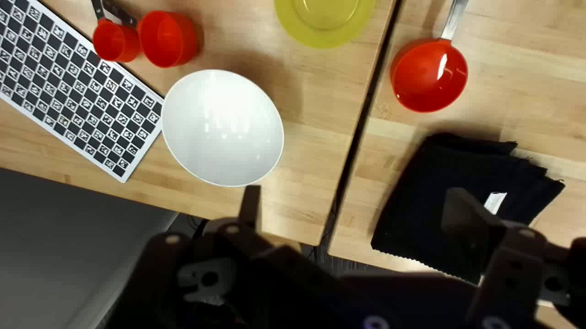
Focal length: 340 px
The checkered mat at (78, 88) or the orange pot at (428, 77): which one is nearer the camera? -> The orange pot
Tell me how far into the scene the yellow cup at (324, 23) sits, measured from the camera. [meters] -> Around 0.44 m
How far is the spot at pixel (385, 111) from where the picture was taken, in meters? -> Around 0.49 m
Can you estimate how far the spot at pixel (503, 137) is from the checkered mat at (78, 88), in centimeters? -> Around 66 cm
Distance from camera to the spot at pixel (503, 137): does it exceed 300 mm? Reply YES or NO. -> YES
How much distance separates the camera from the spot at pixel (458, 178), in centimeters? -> Around 48 cm
